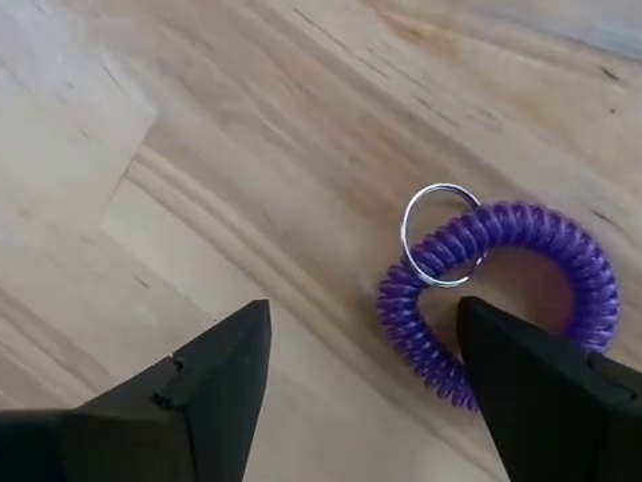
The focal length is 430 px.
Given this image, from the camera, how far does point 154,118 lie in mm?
109

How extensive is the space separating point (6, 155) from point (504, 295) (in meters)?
0.133

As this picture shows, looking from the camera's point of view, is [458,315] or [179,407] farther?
[458,315]

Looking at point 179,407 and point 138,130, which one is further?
point 138,130

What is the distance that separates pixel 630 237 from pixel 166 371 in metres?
0.100

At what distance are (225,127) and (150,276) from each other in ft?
0.144

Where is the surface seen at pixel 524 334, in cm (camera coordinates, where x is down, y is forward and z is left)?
(1.8, 8.4, -4.0)

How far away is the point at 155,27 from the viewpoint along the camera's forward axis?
10.6 centimetres

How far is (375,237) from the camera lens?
10.5 centimetres

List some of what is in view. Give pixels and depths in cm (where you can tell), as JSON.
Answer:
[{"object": "metal ring", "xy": [442, 234]}, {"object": "purple spring keychain", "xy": [504, 301], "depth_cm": 10.1}]

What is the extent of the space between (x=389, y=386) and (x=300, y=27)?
0.089 m

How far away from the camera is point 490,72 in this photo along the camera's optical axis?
96mm

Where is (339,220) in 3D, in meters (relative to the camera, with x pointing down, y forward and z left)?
(-0.005, 0.106, -0.004)

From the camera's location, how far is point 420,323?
4.07 inches

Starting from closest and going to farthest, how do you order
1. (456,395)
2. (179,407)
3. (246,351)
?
(179,407), (246,351), (456,395)

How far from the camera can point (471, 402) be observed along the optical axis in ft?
0.342

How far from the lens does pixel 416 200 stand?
102 millimetres

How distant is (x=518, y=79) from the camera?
0.095 m
